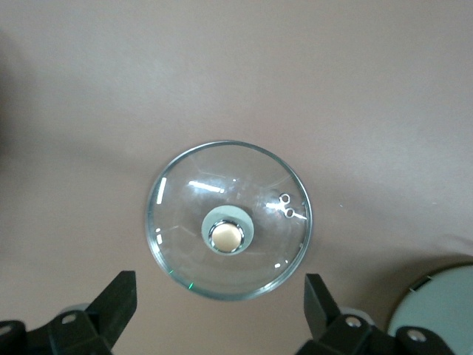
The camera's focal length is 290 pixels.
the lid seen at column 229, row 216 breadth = 0.24 meters
